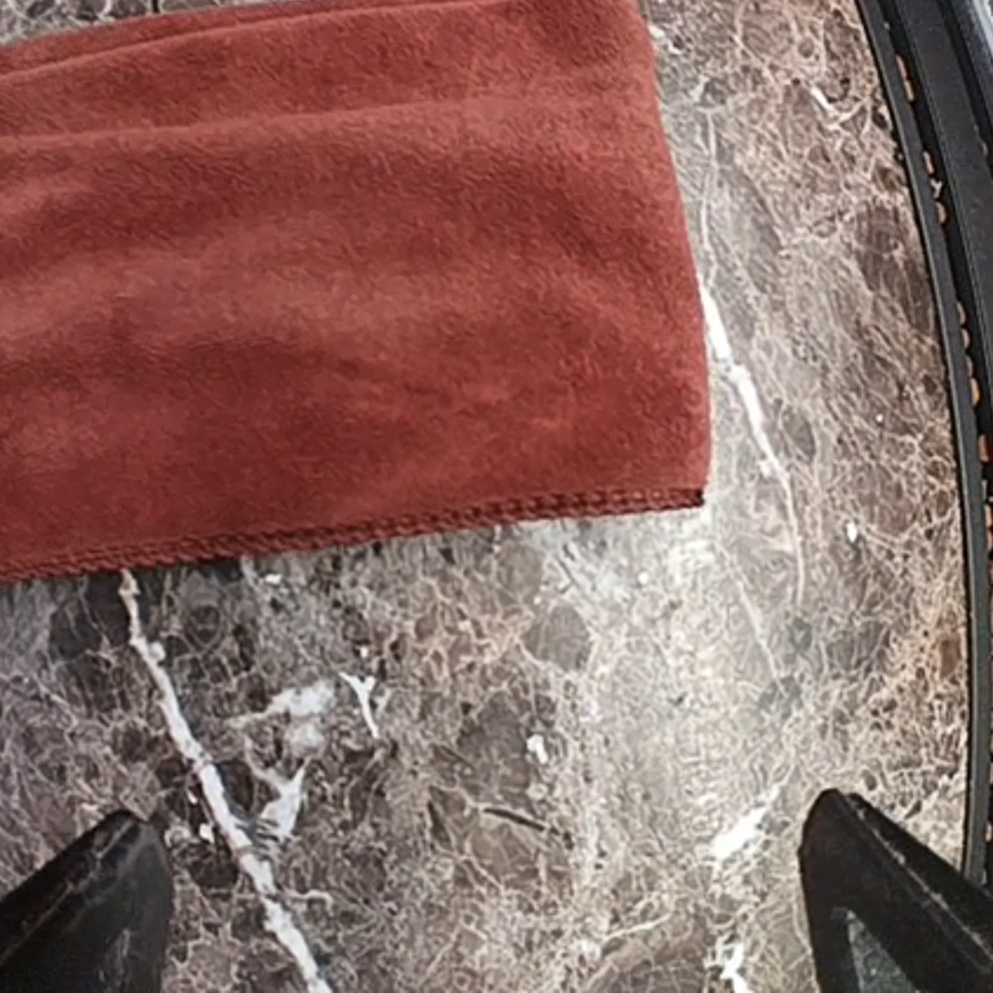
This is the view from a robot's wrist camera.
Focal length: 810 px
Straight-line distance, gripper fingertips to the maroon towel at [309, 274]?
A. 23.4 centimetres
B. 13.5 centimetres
B. 13.5 centimetres
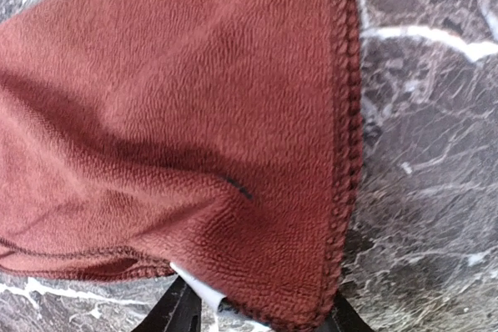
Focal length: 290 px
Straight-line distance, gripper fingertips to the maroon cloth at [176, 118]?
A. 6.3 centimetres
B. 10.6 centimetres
A. 6.3 centimetres
